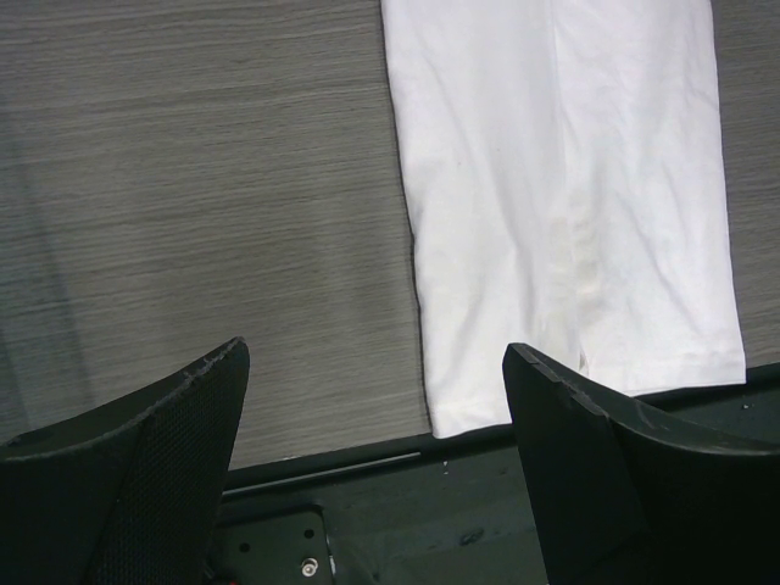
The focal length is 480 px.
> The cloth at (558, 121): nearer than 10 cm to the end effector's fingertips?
no
